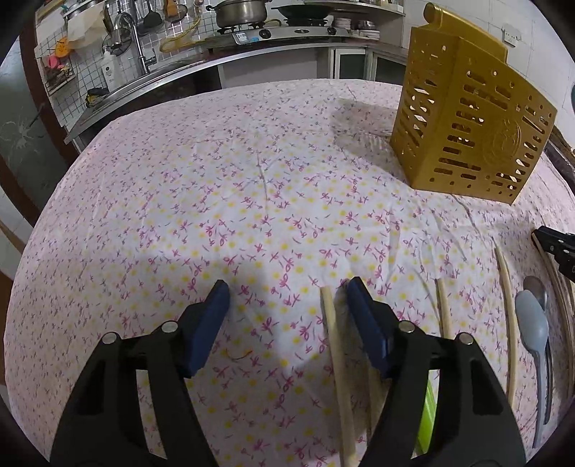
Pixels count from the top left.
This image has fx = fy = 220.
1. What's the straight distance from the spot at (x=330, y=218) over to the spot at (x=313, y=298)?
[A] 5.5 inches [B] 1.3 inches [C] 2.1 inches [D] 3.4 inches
C
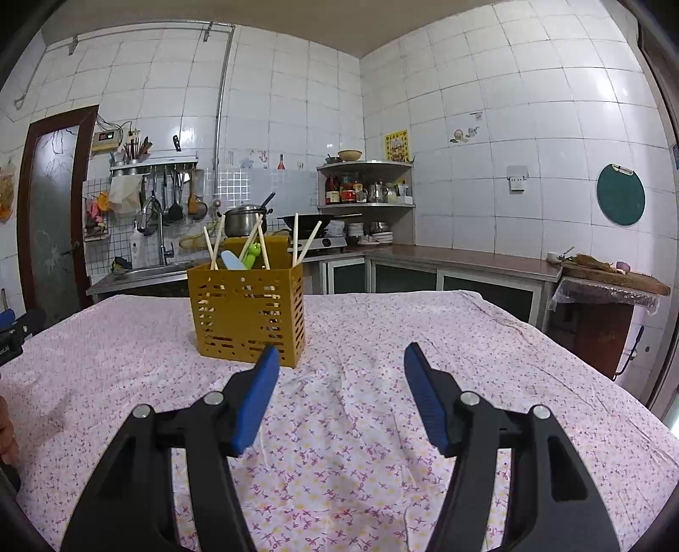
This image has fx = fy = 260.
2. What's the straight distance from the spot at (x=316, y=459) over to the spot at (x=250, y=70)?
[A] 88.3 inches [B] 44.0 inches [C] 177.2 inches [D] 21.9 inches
A
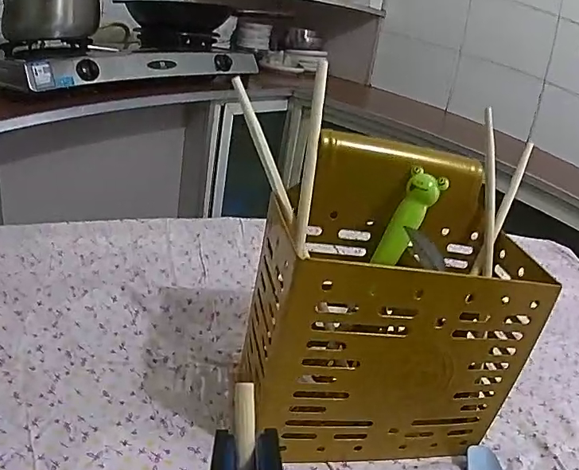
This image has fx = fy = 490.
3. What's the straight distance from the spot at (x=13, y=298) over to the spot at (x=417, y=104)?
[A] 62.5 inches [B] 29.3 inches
A
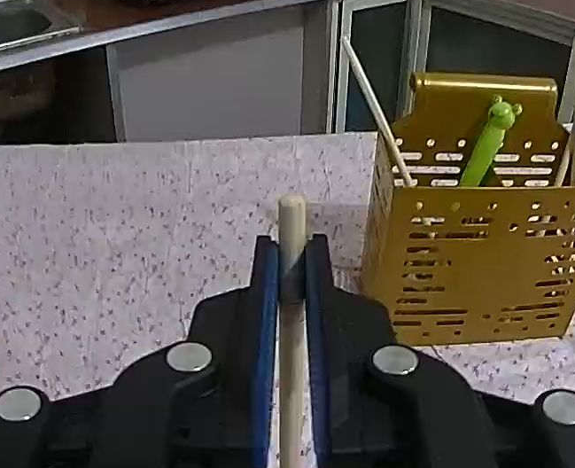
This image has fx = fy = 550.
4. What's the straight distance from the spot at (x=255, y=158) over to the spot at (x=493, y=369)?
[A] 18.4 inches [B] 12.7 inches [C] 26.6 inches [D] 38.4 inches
B
